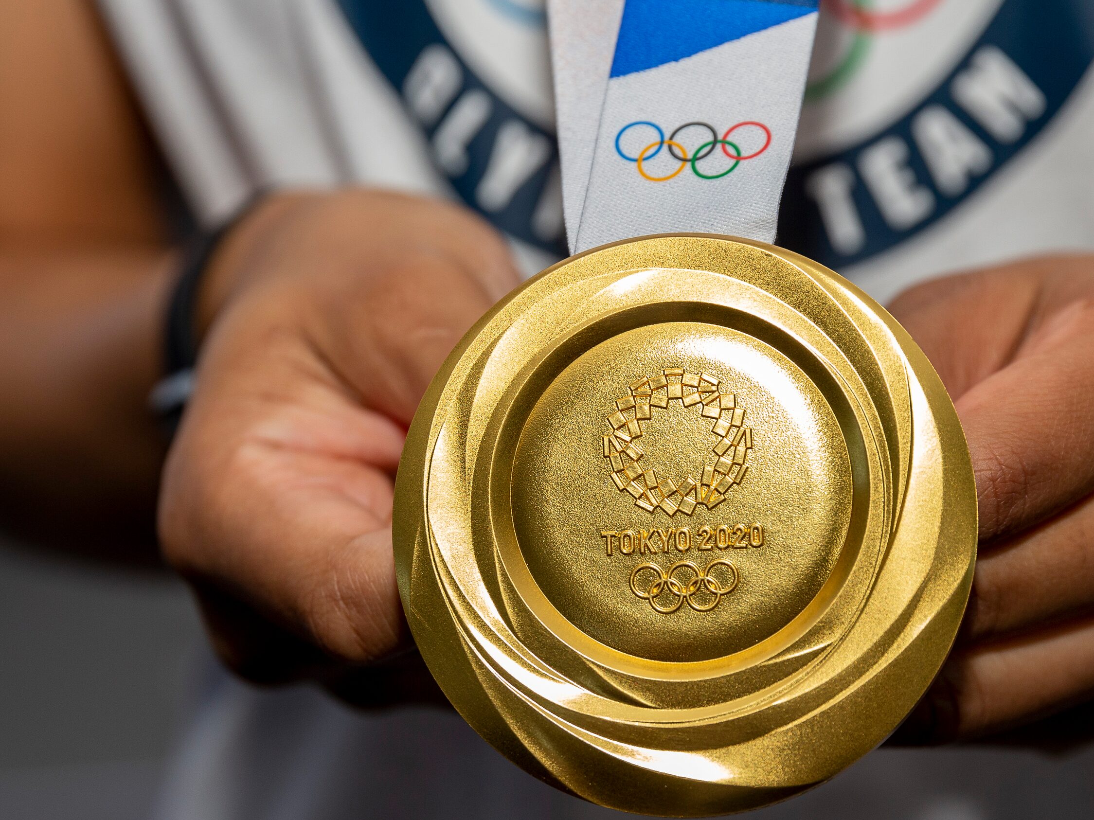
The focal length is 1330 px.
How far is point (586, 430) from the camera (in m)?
0.187
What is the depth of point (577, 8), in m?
0.234
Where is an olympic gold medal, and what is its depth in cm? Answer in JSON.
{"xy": [687, 523], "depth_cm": 18.1}
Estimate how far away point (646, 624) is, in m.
0.184
